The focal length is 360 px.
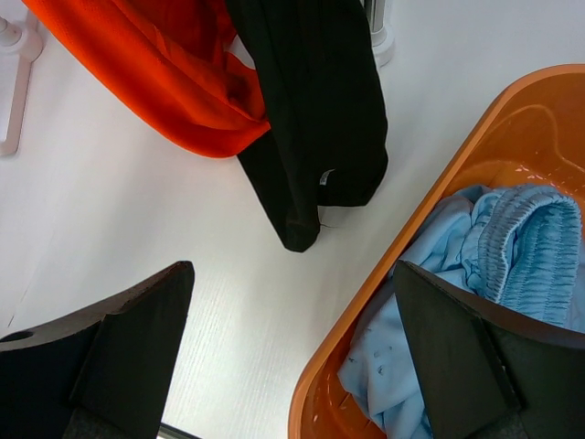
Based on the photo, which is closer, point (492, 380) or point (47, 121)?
point (492, 380)

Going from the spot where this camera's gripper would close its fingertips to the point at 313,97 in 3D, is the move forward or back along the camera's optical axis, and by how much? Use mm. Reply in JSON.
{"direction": "forward", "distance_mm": 79}

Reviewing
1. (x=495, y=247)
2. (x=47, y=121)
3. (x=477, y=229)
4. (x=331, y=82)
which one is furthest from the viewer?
(x=47, y=121)

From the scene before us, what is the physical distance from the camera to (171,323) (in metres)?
0.125

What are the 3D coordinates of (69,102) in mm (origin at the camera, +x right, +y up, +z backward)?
(-329, 175, -515)

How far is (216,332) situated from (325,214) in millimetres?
191

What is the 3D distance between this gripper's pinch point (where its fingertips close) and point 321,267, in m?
0.278

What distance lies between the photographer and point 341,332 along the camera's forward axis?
24.4cm

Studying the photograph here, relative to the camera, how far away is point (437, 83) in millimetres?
458

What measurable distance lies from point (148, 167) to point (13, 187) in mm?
199

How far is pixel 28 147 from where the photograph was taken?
1.656 ft

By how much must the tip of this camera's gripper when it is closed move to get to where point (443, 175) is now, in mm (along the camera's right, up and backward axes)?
(111, 55, -115)

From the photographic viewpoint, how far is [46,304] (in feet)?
1.475

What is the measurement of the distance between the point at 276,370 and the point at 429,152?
1.040 feet

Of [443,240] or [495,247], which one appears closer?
[495,247]

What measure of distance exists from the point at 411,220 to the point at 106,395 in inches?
8.71

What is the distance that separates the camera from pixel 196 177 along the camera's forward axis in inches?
18.37

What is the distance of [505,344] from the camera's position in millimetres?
72

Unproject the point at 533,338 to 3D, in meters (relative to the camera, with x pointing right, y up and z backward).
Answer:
(0.046, -0.023, -0.069)

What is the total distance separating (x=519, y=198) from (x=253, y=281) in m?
0.286

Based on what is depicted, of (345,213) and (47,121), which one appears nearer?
(345,213)

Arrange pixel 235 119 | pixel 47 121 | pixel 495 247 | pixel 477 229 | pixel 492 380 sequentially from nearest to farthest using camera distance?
pixel 492 380 < pixel 495 247 < pixel 477 229 < pixel 235 119 < pixel 47 121

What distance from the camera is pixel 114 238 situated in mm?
460

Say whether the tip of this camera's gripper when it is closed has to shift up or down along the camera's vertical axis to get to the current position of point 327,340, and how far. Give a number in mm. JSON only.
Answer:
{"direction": "down", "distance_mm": 61}

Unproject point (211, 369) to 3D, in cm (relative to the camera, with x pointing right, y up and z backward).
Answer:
(-9.8, -16.8, -41.2)

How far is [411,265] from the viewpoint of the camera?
137 mm
